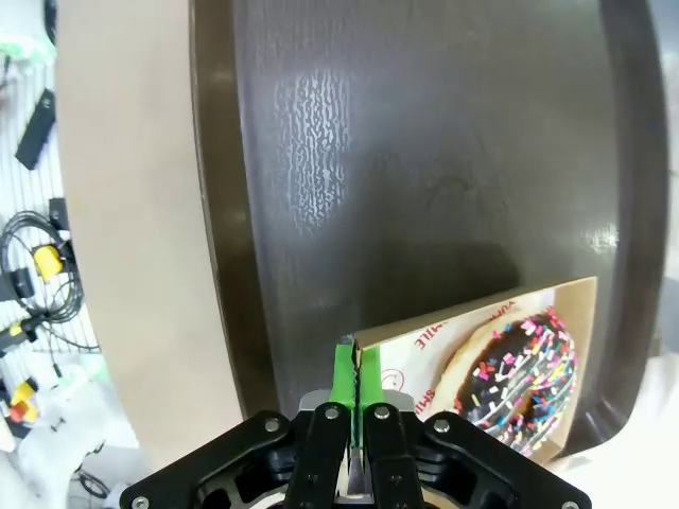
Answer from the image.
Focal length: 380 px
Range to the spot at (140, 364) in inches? 20 inches
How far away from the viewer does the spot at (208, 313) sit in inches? 19 inches
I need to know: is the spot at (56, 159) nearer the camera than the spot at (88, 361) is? Yes
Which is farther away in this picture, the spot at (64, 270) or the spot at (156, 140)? The spot at (64, 270)
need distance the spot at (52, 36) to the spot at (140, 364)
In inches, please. 24 inches
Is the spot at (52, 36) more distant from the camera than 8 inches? Yes
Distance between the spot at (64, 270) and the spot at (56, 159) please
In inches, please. 8 inches
